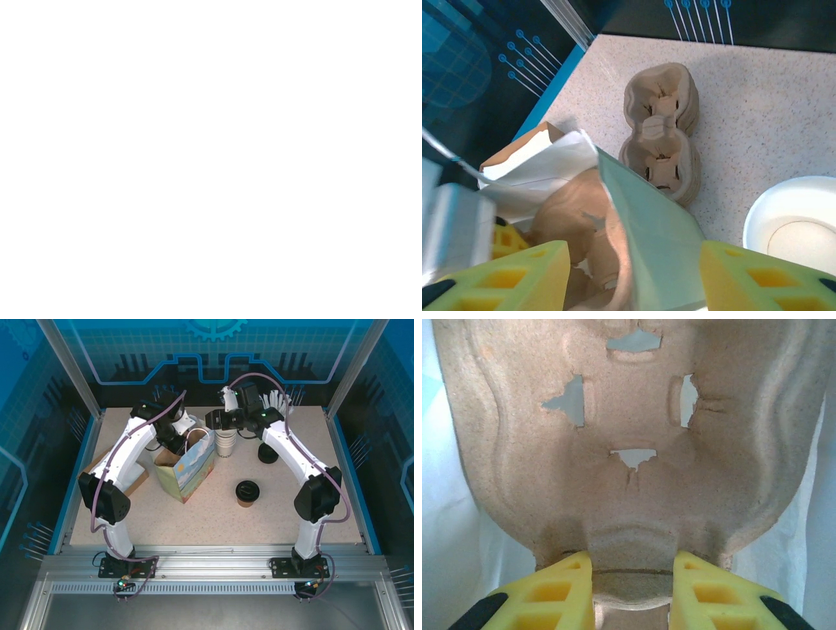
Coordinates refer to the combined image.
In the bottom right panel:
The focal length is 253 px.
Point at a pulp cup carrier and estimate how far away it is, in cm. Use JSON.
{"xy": [629, 416], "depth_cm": 11.2}
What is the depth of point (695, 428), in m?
0.109
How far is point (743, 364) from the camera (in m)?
0.081
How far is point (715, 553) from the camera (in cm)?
8.8
